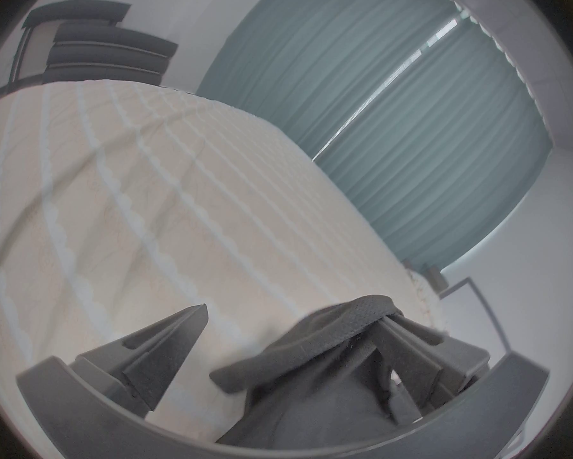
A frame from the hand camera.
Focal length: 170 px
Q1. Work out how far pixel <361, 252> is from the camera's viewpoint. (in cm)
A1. Looks like 56.3 cm.

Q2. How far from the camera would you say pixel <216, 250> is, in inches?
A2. Estimated at 7.2 in.

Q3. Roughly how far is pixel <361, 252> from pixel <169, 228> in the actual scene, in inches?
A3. Straight line: 22.6 in.

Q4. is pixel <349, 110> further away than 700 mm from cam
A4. Yes

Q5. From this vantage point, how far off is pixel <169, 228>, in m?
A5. Pixel <169, 228> sits about 0.154 m away.

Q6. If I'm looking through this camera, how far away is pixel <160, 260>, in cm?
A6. 13.0 cm or so.

